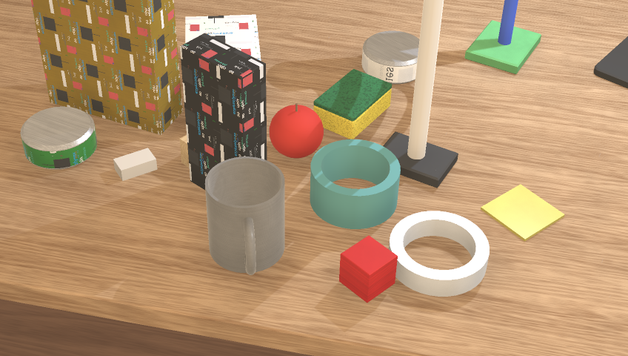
The camera is separated from the spot at pixel (130, 8) by 107.5 cm.
The distance between the lens and the sponge at (352, 103) is 117.8 cm.
Relative to the camera, the can at (58, 138) sits at a depth of 111.1 cm.
In this photo, of the spot at pixel (298, 69) and the block at (135, 164), the more distant one is the spot at pixel (298, 69).
Measured in 3D, the distance from the spot at pixel (52, 156) to the sponge at (352, 103) is 36.1 cm.
The distance from the camera to the spot at pixel (52, 156) is 110.6 cm.
The actual distance between the block at (135, 164) and the can at (58, 138) is close to 9.3 cm.
As the crow flies, the spot at pixel (322, 99) to the spot at pixel (169, 71) is 18.8 cm.
